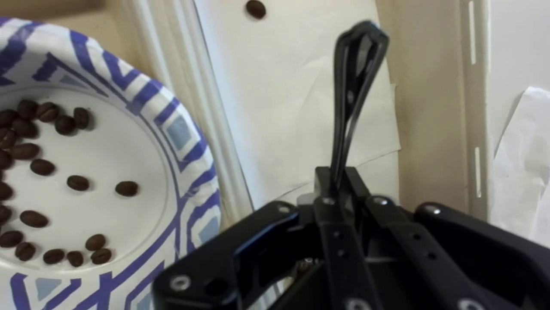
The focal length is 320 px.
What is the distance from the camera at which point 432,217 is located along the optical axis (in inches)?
4.53

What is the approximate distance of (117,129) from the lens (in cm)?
16.2

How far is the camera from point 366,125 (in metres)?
0.214

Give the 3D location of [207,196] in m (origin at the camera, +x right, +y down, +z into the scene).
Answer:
(-0.033, 0.019, 0.149)

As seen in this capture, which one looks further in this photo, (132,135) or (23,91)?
(132,135)

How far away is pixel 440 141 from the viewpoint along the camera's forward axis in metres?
0.217

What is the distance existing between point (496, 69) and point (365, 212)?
0.633ft

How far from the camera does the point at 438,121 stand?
0.212 m

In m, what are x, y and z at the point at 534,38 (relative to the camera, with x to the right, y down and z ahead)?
(0.197, -0.090, 0.241)

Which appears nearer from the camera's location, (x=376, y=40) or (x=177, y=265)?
(x=177, y=265)

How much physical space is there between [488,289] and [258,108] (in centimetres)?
13.8

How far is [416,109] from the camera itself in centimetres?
21.8

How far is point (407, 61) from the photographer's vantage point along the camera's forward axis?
0.686 ft

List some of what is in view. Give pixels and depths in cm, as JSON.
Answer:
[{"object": "bowl", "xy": [129, 151], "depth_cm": 16.7}, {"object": "spoon", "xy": [341, 107], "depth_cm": 13.9}]

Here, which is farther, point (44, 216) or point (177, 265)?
point (44, 216)

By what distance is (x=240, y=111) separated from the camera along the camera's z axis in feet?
0.613

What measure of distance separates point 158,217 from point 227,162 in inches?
2.35

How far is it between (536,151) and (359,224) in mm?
227
